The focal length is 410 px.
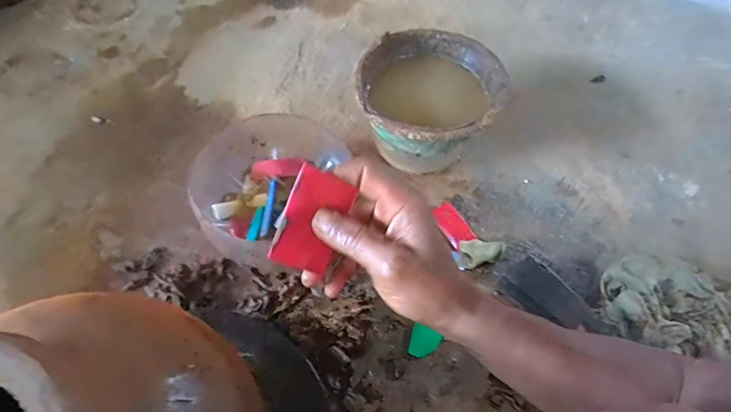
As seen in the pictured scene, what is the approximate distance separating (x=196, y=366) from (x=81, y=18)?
3.542ft

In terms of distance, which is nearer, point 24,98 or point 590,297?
point 590,297

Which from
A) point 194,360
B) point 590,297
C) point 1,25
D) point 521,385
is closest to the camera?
point 194,360

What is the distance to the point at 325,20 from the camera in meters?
1.059

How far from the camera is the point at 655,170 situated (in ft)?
2.622

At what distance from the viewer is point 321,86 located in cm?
90.2

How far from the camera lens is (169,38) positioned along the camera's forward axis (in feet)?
3.224

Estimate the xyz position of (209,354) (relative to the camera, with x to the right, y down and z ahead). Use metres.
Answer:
(-0.108, 0.102, 0.283)

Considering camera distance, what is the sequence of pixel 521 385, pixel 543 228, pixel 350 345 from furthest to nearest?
pixel 543 228
pixel 350 345
pixel 521 385

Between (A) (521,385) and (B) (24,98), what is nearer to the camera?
(A) (521,385)

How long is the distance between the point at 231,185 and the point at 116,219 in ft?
0.641

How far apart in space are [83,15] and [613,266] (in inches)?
49.81

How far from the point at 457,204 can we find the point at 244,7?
2.425 feet

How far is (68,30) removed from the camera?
96.5cm

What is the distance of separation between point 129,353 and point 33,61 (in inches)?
38.57

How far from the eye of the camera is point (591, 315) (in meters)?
0.606

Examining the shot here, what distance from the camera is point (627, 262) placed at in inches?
25.66

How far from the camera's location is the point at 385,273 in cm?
26.9

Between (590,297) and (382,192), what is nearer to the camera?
(382,192)

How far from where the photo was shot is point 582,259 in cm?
69.1

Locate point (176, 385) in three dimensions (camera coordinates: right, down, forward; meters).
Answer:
(-0.113, 0.107, 0.247)

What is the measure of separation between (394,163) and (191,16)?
678 millimetres

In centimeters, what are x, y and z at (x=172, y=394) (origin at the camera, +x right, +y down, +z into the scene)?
(-11.4, 11.1, 24.2)
